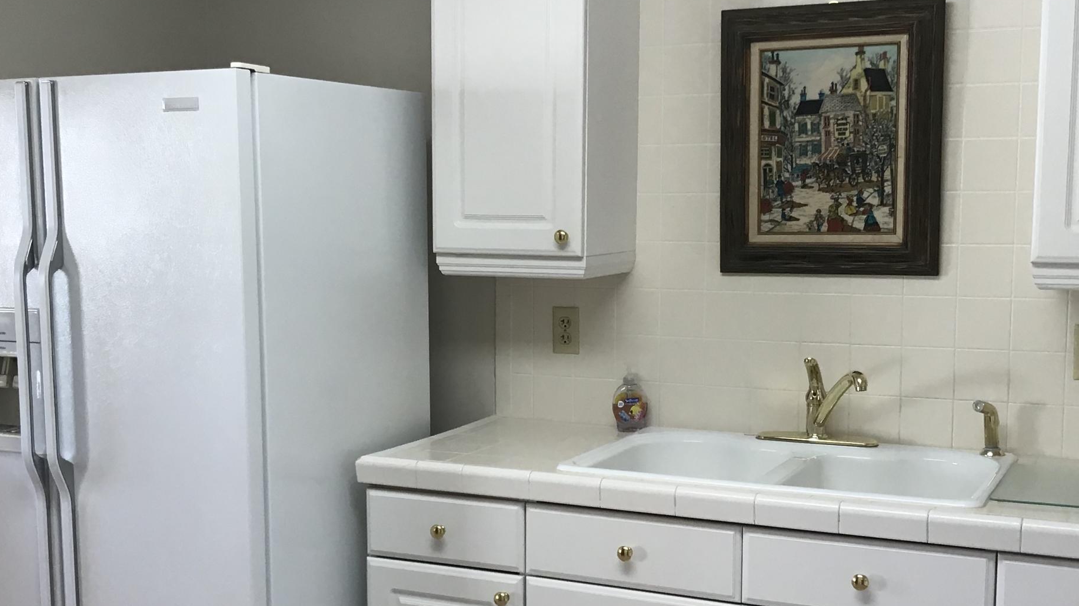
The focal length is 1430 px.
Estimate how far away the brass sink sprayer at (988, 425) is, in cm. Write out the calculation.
Endpoints: (984, 400), (993, 456)
Actual span ≈ 11.9 cm
Apparent span = √((993 − 984)² + (456 − 400)²) = 57 px
Distance = focal length × actual span ÷ apparent span = 1430 × 11.9 ÷ 57 = 298.5 cm
